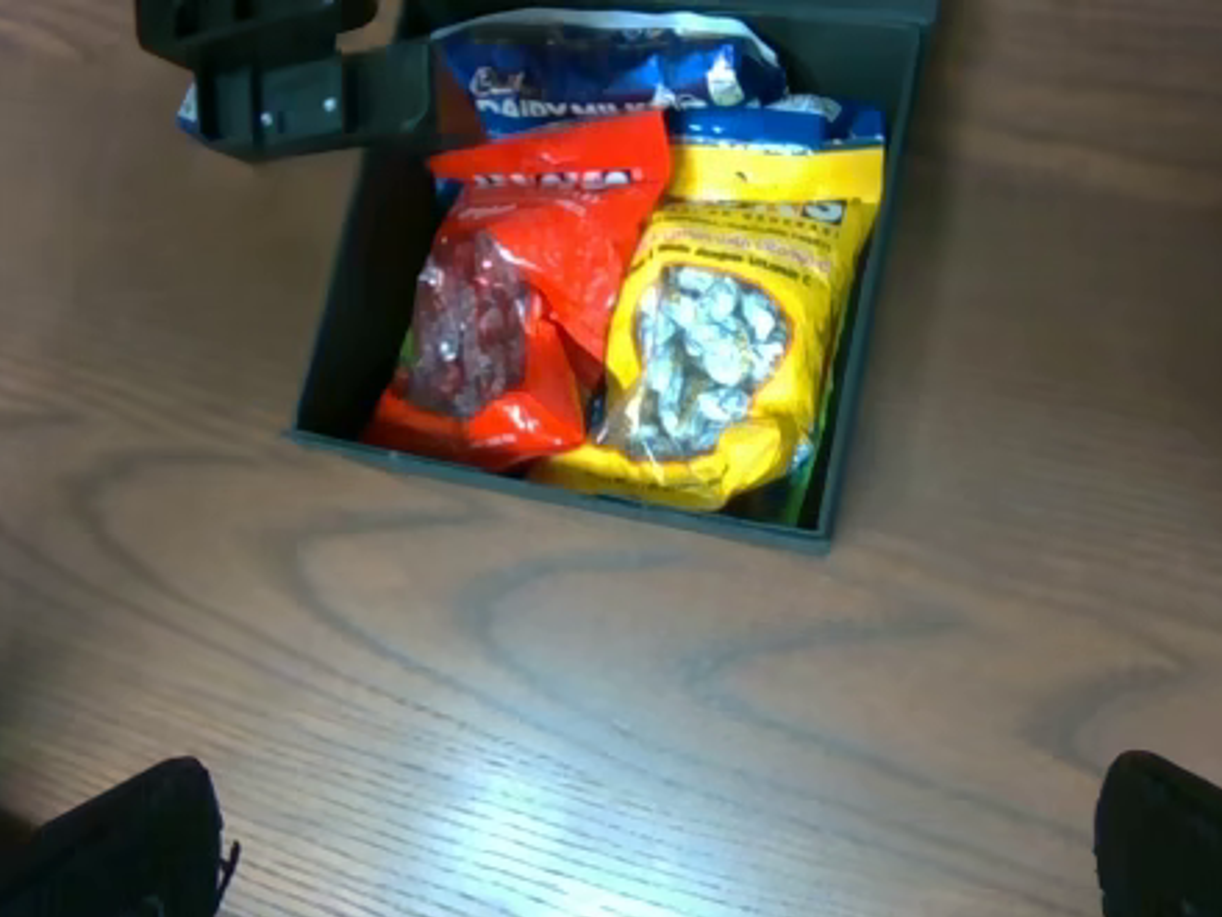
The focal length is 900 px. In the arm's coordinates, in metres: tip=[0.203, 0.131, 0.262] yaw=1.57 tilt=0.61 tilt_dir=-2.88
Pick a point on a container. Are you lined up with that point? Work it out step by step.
Container: pixel (848, 45)
Spot straight below the gripper: (771, 689)
Offset right in the picture: about 0.035 m
Offset up in the picture: about 0.227 m
Picture right, in the arm's axes = (cos(yaw), sin(yaw)) = (cos(1.57), sin(1.57)) = (0.001, 1.000)
Picture up, in the arm's axes = (-sin(yaw), cos(yaw)) = (-1.000, 0.001)
Move = offset right * picture right + offset up * picture up = 0.035 * (0.001, 1.000) + 0.227 * (-1.000, 0.001) = (-0.227, 0.035) m
Goal = tip + move = (0.203, 0.131) + (-0.227, 0.035) = (-0.024, 0.166) m
Distance to move = sqrt((-0.227)^2 + 0.035^2) = 0.230 m
Lined up (within 0.02 m)? 0.230 >= 0.02, so no
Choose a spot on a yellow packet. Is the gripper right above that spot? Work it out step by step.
Yellow packet: pixel (742, 273)
Spot straight below the gripper: (771, 689)
Offset right in the picture: about -0.005 m
Offset up in the picture: about 0.148 m
Picture right, in the arm's axes = (cos(yaw), sin(yaw)) = (cos(1.57), sin(1.57)) = (0.001, 1.000)
Picture up, in the arm's axes = (-sin(yaw), cos(yaw)) = (-1.000, 0.001)
Move = offset right * picture right + offset up * picture up = -0.005 * (0.001, 1.000) + 0.148 * (-1.000, 0.001) = (-0.148, -0.005) m
Goal = tip + move = (0.203, 0.131) + (-0.148, -0.005) = (0.055, 0.126) m
Distance to move = sqrt((-0.148)^2 + (-0.005)^2) = 0.148 m
Lined up (within 0.02 m)? 0.148 >= 0.02, so no
